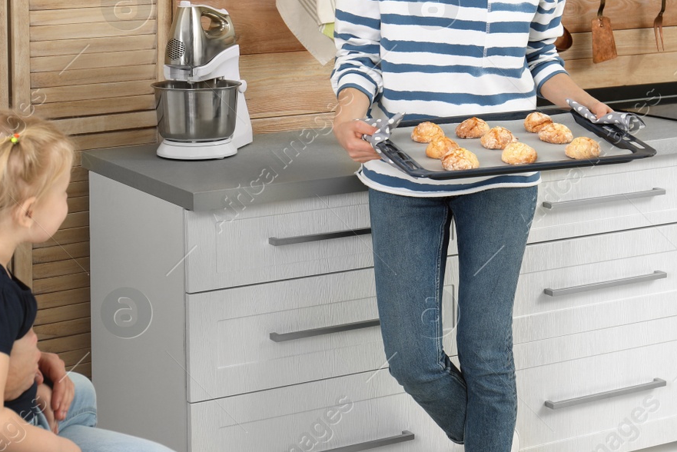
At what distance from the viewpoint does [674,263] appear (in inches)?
108

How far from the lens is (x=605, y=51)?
306 cm

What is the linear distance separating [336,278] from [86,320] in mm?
632

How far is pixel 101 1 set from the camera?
2433 millimetres

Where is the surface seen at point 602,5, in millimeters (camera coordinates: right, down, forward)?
(693, -580, 3051)

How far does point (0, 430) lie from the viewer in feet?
4.47

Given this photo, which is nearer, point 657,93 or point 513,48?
point 513,48

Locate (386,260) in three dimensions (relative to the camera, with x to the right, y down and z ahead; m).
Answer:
(0.09, 0.06, 2.15)

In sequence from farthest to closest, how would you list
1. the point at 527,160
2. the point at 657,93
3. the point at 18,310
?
1. the point at 657,93
2. the point at 527,160
3. the point at 18,310

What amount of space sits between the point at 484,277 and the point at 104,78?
3.07 ft

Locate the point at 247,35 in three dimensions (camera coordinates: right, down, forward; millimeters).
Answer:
(-211, -438, 2638)

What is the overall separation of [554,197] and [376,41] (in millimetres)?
600

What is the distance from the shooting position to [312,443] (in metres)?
2.36

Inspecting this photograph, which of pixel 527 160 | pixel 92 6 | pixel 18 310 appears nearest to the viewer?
pixel 18 310

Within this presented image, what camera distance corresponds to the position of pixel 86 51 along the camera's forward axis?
2.44m

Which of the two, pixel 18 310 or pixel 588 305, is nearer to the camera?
pixel 18 310

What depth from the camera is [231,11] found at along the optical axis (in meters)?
2.60

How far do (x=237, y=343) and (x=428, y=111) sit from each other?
574 millimetres

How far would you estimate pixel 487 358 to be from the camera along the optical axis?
2199 millimetres

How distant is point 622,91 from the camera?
3134 millimetres

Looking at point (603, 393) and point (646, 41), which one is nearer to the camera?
point (603, 393)

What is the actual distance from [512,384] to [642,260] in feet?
1.98

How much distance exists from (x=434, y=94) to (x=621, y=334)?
0.88 meters
